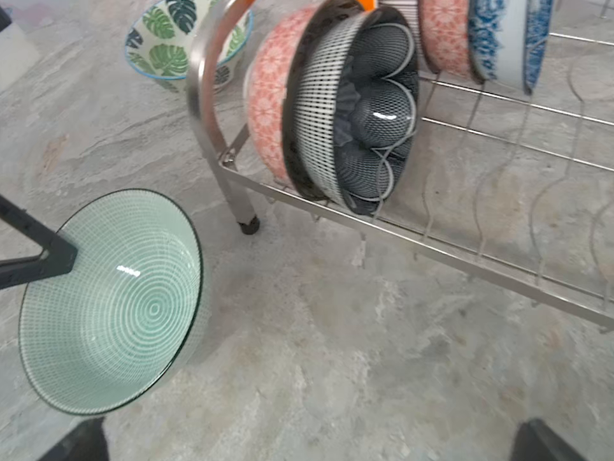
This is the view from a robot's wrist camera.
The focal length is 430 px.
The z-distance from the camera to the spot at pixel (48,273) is 9.9 inches.
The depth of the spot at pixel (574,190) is 12.6 inches.
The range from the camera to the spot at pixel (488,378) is 10.7 inches.
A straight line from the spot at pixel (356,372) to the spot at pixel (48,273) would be 7.7 inches long.
